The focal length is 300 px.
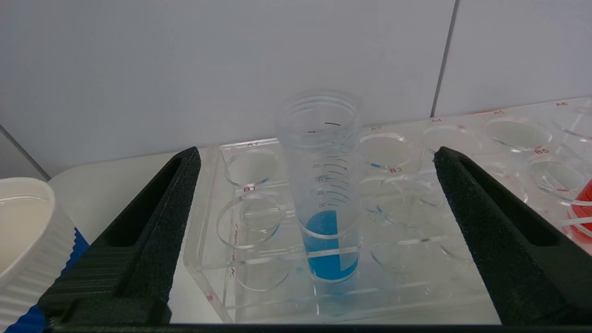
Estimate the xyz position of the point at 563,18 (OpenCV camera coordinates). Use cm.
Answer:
(22.8, -12.3, 25.0)

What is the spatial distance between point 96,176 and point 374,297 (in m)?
0.28

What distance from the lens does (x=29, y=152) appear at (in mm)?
305

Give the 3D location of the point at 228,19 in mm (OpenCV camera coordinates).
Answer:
(-50, -112, 229)

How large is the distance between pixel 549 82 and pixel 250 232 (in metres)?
0.32

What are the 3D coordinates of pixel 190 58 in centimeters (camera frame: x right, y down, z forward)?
(-8.5, -8.9, 24.8)

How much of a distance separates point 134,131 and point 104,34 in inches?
3.66

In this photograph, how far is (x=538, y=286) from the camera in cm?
6.6

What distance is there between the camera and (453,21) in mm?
243

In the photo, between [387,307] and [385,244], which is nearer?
[387,307]

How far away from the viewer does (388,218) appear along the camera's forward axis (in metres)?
0.22

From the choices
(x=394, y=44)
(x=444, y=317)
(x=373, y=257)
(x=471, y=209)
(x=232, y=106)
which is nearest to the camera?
(x=471, y=209)

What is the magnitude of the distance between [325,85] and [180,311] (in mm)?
214

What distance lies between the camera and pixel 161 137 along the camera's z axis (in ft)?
0.99

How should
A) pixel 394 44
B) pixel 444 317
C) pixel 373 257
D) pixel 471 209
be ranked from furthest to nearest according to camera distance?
pixel 394 44 → pixel 373 257 → pixel 444 317 → pixel 471 209

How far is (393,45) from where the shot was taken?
0.828 ft

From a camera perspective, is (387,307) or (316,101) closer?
(387,307)

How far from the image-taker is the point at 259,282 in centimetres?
20.3

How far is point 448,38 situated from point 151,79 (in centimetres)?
25.8

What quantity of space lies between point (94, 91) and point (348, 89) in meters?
0.23

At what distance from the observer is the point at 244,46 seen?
0.24m

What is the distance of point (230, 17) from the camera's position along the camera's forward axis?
22.9 centimetres

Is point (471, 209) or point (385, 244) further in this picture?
point (385, 244)
